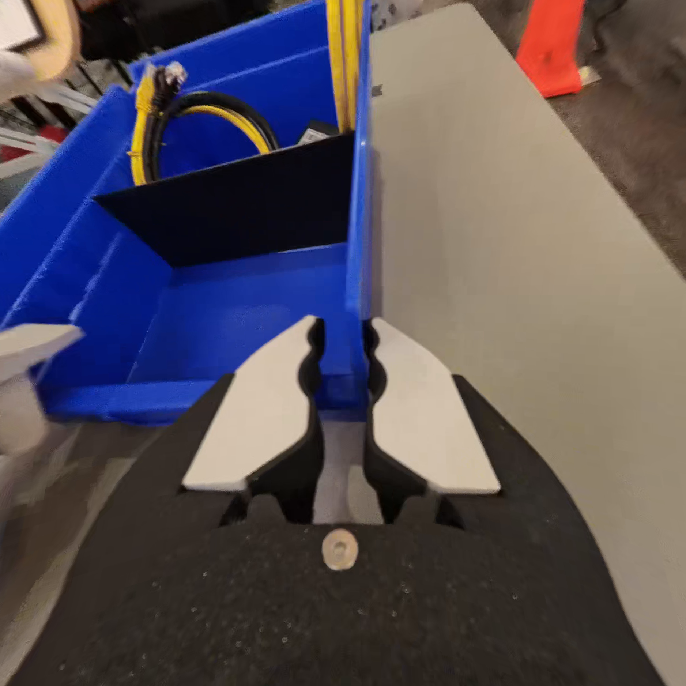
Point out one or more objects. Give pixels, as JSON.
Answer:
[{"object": "cords", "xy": [144, 127]}]

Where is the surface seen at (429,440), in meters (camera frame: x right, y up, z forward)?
(0.021, -0.024, 0.072)

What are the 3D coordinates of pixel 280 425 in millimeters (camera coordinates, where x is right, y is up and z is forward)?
(-16, -21, 76)

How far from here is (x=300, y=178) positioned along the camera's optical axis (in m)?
0.19

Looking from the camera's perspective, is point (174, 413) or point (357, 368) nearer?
point (357, 368)

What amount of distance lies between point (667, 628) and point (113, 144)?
411mm

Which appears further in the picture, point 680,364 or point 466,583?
point 680,364

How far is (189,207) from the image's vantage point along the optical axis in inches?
8.33

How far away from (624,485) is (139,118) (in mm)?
369

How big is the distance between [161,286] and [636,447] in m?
0.33

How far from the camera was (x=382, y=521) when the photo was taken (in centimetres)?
14.5

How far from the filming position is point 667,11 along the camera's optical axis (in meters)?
1.38

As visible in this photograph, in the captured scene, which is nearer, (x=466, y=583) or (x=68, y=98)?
(x=466, y=583)

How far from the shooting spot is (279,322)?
216 mm

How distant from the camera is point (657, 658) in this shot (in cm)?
10.4

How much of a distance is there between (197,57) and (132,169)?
10.6 cm

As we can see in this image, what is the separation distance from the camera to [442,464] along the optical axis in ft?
0.22

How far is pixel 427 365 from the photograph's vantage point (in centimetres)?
9.7
